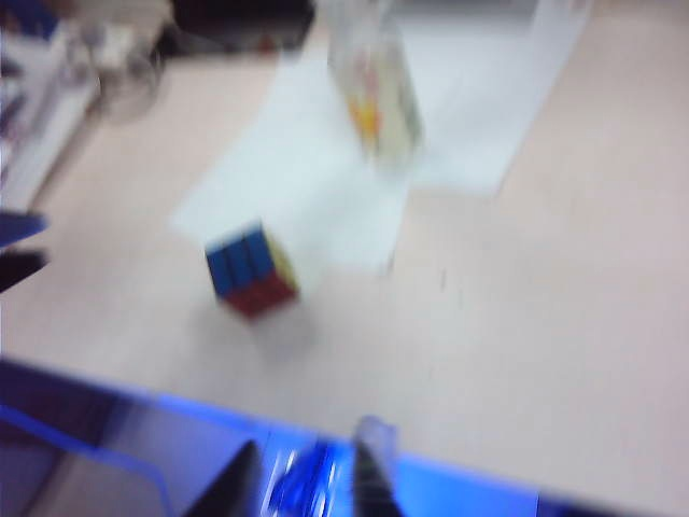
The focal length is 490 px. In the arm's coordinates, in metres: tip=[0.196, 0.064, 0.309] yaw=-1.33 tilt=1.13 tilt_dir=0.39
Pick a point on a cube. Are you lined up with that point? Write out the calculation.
Cube: at (252, 275)
Going straight down, the gripper lands: below the image
Error right in the image ≈ -0.148 m
Error up in the image ≈ 0.184 m
Image right, in the arm's axes = (cos(yaw), sin(yaw)) = (cos(-1.33), sin(-1.33)) = (0.238, -0.971)
Image up, in the arm's axes = (-sin(yaw), cos(yaw)) = (0.971, 0.238)
Move = error right × image right + error up × image up = -0.148 × (0.238, -0.971) + 0.184 × (0.971, 0.238) = (0.143, 0.188) m
New position = tip + move = (0.196, 0.064) + (0.143, 0.188) = (0.339, 0.252) m
Distance to move = √(0.143² + 0.188²) = 0.236 m
Lined up (within 0.02 m)? 0.236 ≥ 0.02, so no
